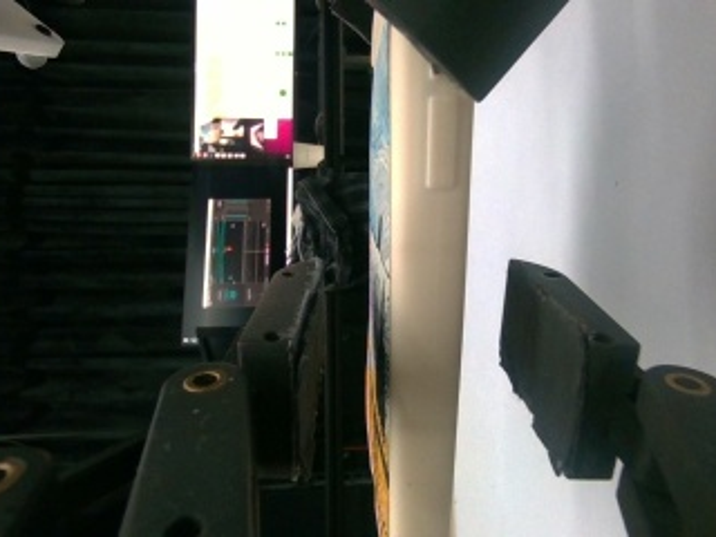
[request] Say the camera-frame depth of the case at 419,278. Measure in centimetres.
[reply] 7.4 cm
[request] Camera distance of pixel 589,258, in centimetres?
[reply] 20.7 cm
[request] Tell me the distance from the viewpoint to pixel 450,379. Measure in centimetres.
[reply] 7.8 cm
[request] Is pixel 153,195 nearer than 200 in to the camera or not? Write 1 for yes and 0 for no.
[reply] 1
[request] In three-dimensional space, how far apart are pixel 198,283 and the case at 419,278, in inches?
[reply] 69.3 in
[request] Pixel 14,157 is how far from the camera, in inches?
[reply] 86.6 in
